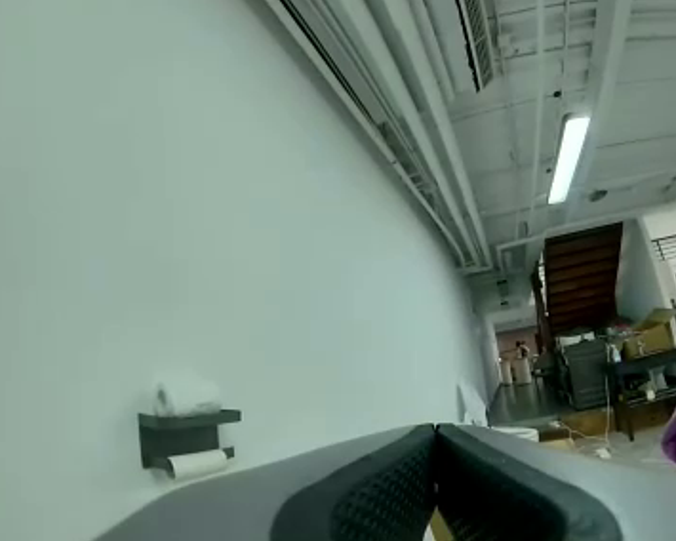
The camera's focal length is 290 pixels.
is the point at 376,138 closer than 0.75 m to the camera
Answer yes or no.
no
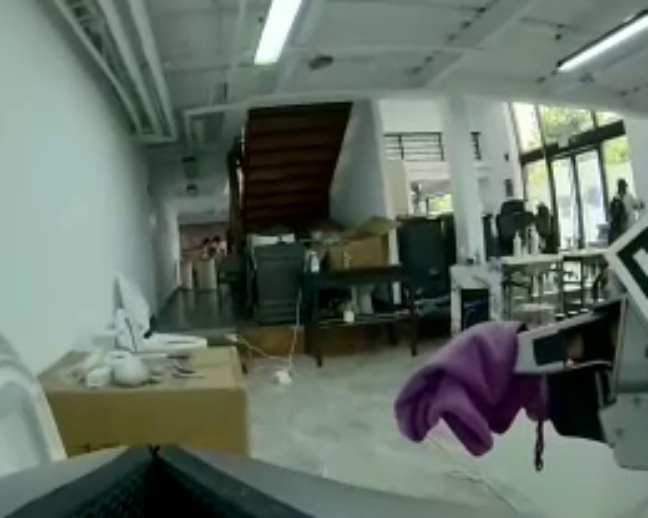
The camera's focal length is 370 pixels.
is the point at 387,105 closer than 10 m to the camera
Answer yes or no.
yes
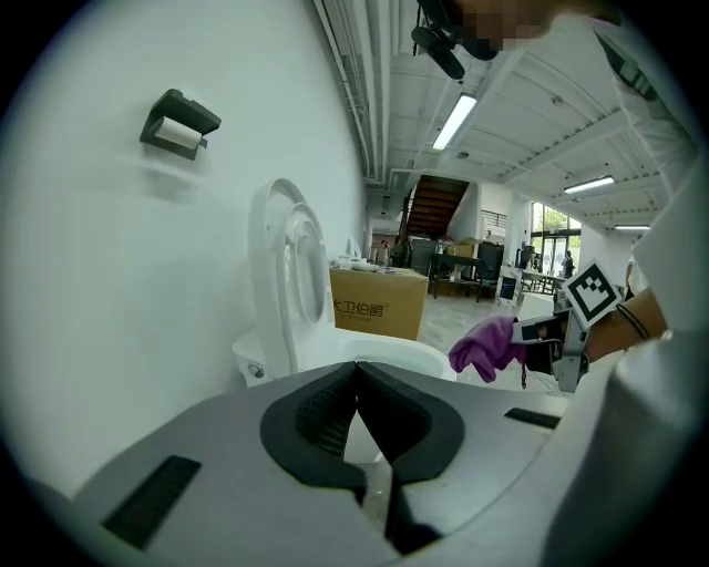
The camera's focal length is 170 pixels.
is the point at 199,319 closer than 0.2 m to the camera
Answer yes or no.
no
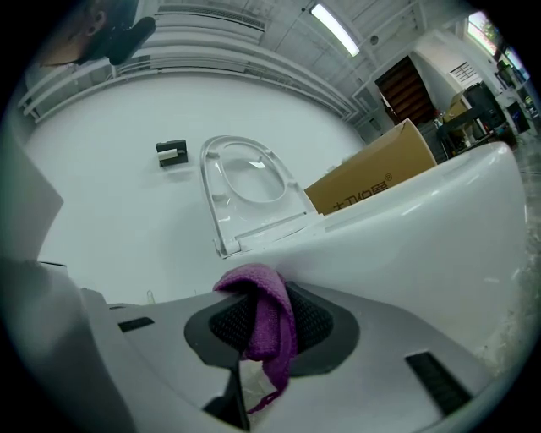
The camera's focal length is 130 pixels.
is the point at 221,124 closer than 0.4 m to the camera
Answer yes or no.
no
